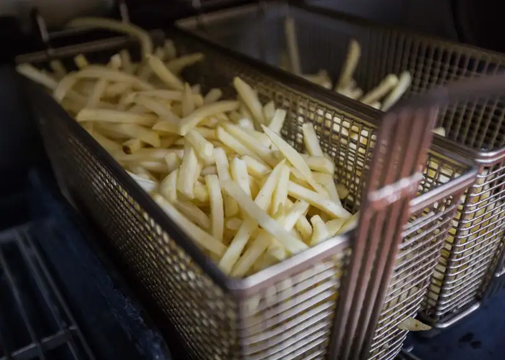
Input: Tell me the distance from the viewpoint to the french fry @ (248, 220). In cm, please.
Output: 42.8 cm
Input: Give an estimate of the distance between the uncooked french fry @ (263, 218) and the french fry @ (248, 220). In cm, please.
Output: 2.1 cm
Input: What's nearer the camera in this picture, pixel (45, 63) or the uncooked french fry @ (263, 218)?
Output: The uncooked french fry @ (263, 218)
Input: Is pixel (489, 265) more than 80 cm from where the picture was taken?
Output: No
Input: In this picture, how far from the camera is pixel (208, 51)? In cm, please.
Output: 61.6 cm
